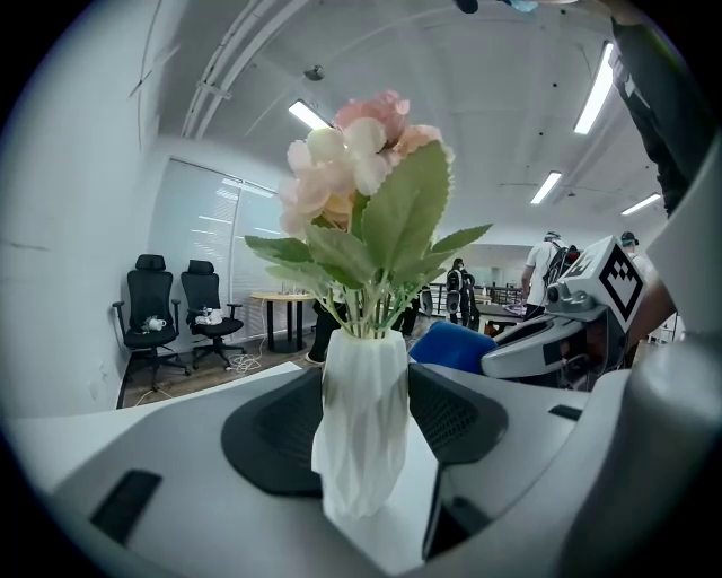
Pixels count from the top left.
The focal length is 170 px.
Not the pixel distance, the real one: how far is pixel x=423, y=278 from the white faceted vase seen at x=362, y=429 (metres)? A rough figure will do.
Close to 0.09 metres.

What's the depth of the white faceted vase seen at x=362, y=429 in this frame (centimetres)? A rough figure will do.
About 8 centimetres from the camera.

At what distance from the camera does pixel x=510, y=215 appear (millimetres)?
Depth: 3348 millimetres.

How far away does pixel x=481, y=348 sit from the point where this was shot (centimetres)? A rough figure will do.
12 centimetres, roughly.

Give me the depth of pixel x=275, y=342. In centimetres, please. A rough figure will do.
233 centimetres or so.

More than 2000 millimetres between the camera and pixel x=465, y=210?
Yep

